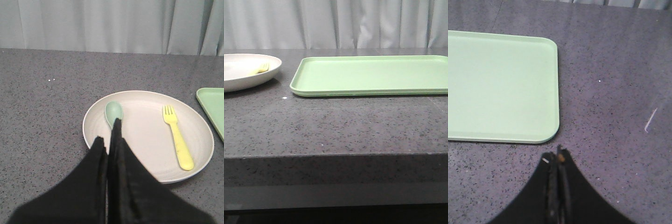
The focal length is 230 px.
1. Sideways adjustment for the green tray located at column 474, row 83?
13.5 cm left.
2. Distance the end effector must still advance to draw level with the green tray located at column 474, row 83?
27.8 cm.
